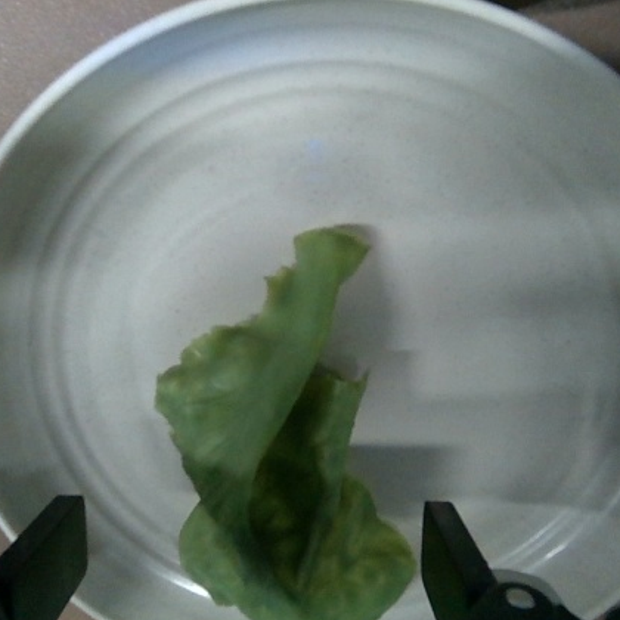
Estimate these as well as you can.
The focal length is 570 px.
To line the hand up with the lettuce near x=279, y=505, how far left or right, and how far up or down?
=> Right by 0.8 centimetres, up by 1.7 centimetres
